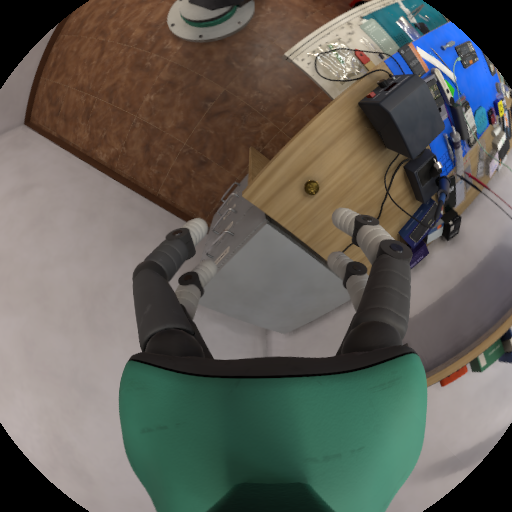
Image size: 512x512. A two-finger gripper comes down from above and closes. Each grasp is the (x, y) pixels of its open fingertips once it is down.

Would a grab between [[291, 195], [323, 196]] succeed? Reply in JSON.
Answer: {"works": false, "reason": "slips"}

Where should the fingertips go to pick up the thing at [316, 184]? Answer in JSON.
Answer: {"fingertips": [[301, 192], [320, 179]]}

